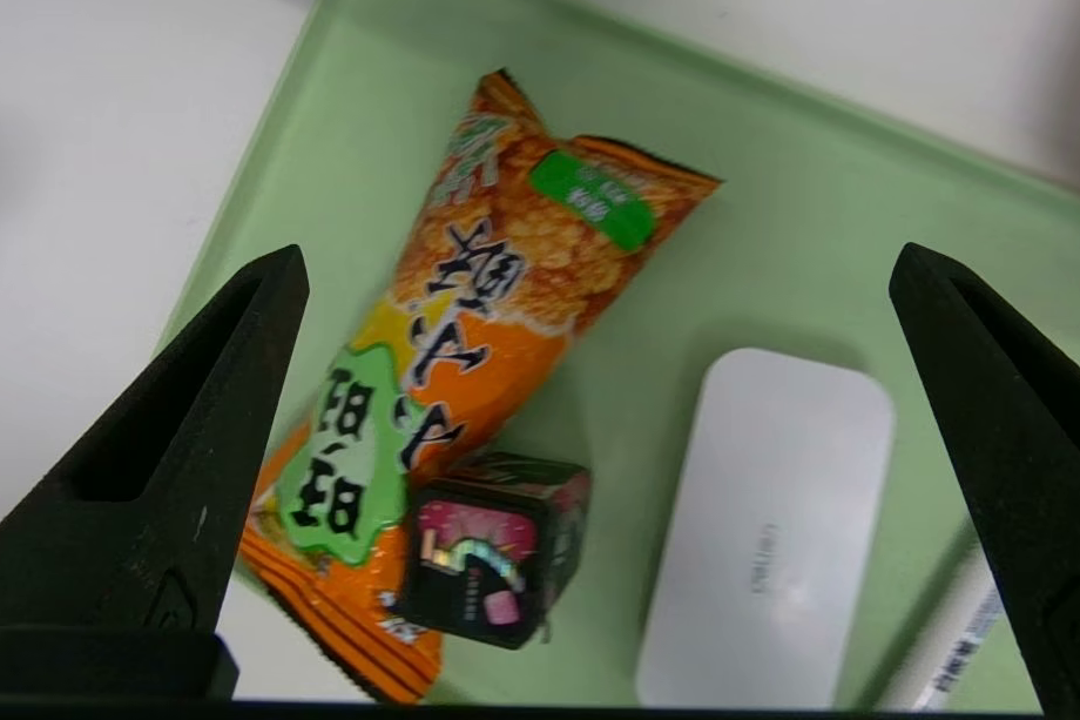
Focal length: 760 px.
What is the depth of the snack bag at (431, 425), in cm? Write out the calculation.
Real size: about 20.2 cm
Edges: (312, 634), (597, 137)
Apparent size = sqrt((597 - 312)^2 + (634 - 137)^2) = 573 px
Distance = focal length * real size / apparent size = 760 * 20.2 / 573 = 26.8 cm
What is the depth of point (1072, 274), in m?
0.254
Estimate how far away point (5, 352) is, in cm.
36.2
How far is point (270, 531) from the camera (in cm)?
26.7
